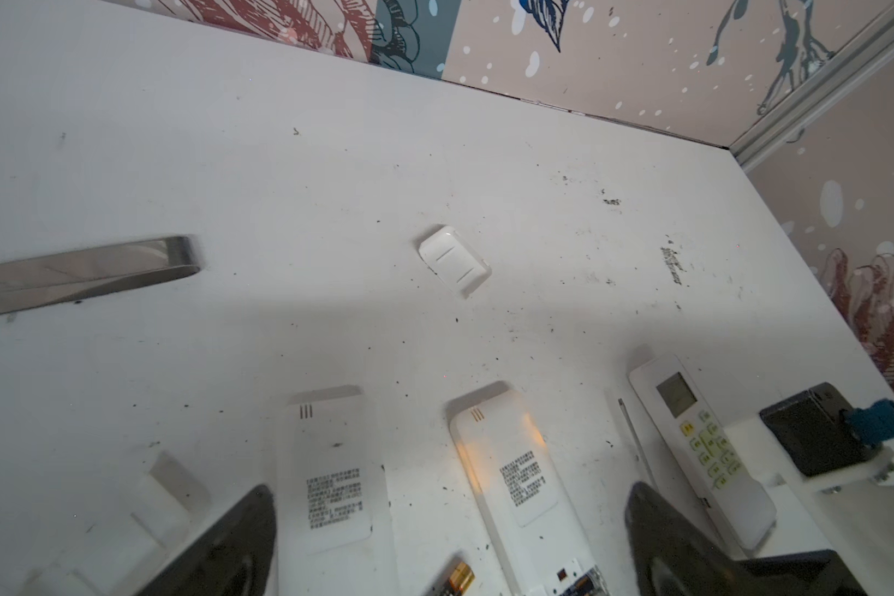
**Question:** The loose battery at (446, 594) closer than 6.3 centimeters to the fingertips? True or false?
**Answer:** False.

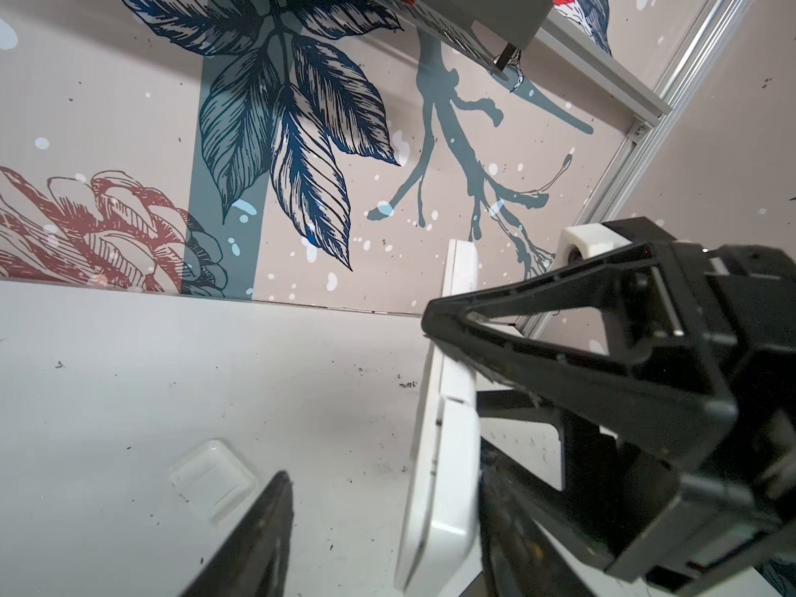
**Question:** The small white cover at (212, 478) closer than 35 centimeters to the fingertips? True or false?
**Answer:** True.

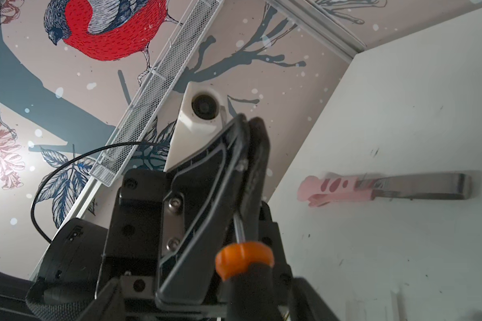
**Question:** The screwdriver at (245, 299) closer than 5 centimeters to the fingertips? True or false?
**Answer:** True.

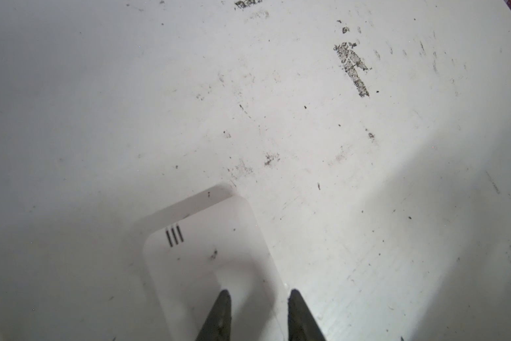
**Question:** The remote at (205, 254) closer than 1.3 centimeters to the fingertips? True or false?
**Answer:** False.

